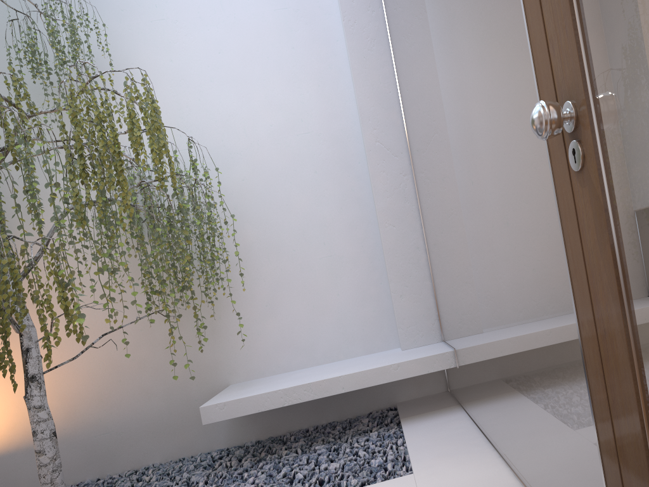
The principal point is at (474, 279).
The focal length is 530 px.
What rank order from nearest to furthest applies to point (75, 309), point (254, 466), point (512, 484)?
1. point (512, 484)
2. point (75, 309)
3. point (254, 466)

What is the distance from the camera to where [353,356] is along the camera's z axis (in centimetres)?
378

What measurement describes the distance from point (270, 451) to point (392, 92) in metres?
2.48

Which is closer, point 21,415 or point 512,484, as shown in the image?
point 512,484

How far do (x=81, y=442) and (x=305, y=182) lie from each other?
2.20 m

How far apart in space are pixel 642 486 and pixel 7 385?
4036 millimetres

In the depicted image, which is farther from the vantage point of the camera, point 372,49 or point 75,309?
point 372,49

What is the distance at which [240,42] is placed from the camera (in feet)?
12.0

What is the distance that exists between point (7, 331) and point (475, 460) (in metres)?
1.93

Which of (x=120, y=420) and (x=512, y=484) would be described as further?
(x=120, y=420)

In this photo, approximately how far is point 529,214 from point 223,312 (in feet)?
9.55

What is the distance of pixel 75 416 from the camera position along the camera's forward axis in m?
3.43

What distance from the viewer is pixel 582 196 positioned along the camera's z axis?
1.04 meters

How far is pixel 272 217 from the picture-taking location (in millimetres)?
3684

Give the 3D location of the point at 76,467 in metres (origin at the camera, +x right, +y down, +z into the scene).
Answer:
(-2.54, 1.21, 3.43)

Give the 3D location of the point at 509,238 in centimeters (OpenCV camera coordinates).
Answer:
(10, -12, 162)

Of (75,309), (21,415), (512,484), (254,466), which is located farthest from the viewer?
(21,415)

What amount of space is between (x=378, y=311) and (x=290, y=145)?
1.32m

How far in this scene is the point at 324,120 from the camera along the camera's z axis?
376cm

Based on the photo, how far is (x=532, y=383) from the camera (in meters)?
1.65

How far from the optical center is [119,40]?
3506 mm

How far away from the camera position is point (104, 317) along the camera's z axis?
3473 millimetres

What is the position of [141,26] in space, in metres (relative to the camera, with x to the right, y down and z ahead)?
(-2.24, -1.67, 3.54)
